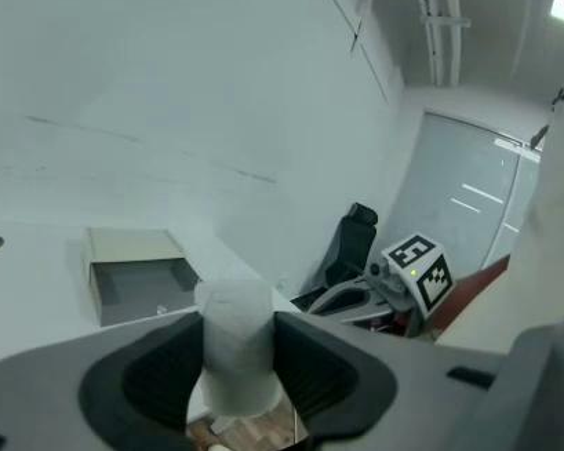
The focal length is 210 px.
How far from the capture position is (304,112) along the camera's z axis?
3.012 feet

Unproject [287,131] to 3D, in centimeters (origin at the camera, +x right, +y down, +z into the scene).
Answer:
(3.5, -41.9, 88.9)

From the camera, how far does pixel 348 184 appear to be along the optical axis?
5.322 ft

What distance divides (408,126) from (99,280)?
264.0cm

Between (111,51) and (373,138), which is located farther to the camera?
(373,138)

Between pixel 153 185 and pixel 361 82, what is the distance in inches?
55.47

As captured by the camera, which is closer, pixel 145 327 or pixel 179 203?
pixel 145 327

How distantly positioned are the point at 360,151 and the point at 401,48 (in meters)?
1.251

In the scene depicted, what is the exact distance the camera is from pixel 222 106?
611 millimetres

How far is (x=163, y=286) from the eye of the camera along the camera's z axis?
400 millimetres

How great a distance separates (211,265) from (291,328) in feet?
1.914

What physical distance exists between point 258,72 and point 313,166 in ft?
2.012

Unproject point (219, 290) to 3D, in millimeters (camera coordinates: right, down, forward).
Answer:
(-28, 31, 93)

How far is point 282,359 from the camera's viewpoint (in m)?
0.089

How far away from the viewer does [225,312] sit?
90mm

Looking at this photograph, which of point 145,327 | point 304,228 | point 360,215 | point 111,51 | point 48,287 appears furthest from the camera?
point 360,215

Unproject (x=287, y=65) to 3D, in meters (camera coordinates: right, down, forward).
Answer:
(0.049, -0.651, 0.727)

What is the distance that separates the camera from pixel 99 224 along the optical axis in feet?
1.502

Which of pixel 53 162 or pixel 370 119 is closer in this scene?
pixel 53 162

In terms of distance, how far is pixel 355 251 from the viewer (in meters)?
1.972

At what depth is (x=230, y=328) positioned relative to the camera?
0.293 ft

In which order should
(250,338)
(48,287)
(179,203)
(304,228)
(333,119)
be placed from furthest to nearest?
(304,228)
(333,119)
(179,203)
(48,287)
(250,338)

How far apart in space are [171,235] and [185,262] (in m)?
0.094
